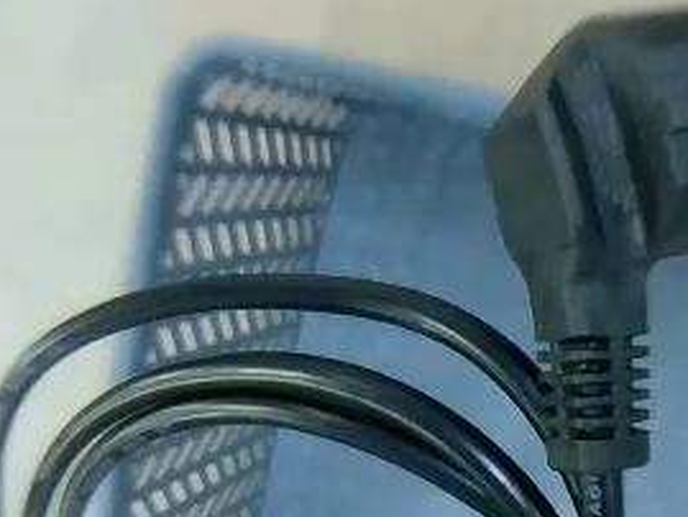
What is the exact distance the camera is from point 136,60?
152.1 centimetres

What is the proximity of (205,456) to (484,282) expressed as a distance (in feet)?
0.443

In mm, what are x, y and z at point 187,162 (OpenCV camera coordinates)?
(-51, -32, 303)

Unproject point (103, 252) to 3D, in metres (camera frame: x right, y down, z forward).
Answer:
(-0.420, -0.017, 1.592)

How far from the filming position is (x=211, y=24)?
0.425m

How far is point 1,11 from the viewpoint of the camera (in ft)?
5.400

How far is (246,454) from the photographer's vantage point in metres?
0.406

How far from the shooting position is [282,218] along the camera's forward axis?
0.370 m

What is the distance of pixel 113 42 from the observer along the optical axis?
1.538m

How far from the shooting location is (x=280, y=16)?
40.9 cm

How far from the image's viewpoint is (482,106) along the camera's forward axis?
0.250 m

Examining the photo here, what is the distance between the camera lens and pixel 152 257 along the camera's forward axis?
0.302m

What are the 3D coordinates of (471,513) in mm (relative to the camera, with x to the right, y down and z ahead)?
(55, 110, 391)
